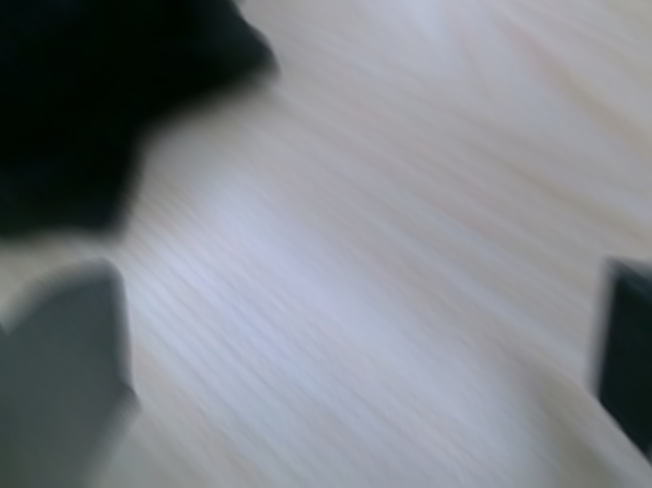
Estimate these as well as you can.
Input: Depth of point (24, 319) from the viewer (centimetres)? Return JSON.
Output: {"answer_cm": 7.4}
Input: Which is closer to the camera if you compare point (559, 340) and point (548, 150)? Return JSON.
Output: {"answer": "point (559, 340)"}
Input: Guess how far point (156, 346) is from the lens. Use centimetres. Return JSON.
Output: {"answer_cm": 12.5}
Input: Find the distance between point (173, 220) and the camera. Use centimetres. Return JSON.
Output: {"answer_cm": 14.0}
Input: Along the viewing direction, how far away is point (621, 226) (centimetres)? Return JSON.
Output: {"answer_cm": 13.6}
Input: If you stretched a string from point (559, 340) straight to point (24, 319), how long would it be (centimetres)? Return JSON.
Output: {"answer_cm": 9.5}
